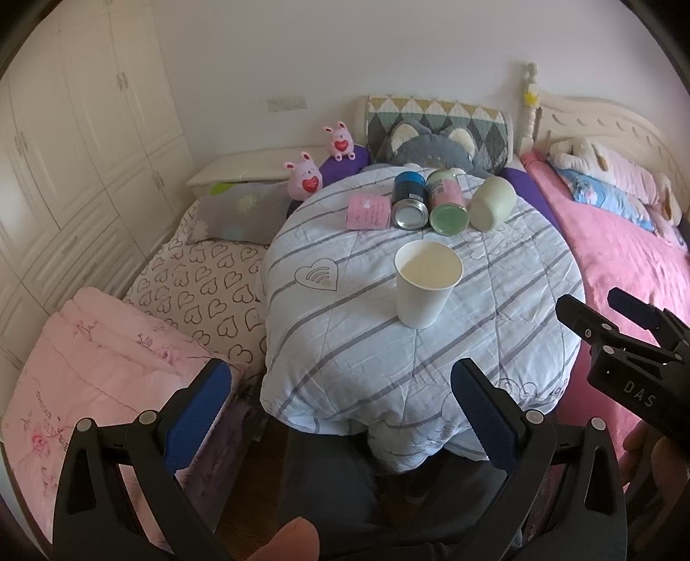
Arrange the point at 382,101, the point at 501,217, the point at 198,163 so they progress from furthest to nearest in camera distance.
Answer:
the point at 198,163
the point at 382,101
the point at 501,217

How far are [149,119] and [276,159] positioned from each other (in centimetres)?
104.1

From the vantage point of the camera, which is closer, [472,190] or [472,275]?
[472,275]

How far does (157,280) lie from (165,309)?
23.4 cm

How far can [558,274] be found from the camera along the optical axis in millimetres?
327

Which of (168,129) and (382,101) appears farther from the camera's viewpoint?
(168,129)

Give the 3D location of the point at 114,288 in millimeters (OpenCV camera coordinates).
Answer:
(-1467, 25, 1279)

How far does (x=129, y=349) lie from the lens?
56.1 cm

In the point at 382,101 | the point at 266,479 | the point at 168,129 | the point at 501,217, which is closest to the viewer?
the point at 501,217

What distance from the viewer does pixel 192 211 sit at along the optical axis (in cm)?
133.4

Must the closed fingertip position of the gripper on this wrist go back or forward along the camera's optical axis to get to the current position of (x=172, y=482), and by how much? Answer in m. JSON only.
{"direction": "back", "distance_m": 0.090}

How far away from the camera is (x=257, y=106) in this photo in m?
1.300

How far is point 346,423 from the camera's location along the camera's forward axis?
0.385m

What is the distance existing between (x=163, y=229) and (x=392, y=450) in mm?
1992

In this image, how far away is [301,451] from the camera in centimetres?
37.3

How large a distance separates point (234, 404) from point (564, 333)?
72.0cm

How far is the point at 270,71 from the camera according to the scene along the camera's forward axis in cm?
111.1

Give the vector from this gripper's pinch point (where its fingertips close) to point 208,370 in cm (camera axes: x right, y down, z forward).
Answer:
(-5.0, -0.2, -4.1)

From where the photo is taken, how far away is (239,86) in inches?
47.67

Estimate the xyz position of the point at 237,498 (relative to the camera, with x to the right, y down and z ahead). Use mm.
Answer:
(-373, 785, 689)

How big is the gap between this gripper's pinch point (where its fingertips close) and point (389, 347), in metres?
0.176

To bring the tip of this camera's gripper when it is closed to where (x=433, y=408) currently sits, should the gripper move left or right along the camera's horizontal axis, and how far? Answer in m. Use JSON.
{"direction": "right", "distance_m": 0.102}

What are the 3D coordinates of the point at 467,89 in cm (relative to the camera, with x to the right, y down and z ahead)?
(61.7, -93.9, 90.9)

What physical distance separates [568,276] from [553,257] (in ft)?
0.152

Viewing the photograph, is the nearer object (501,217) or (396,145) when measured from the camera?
(501,217)

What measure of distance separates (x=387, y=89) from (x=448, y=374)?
133.9cm

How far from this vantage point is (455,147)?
893mm
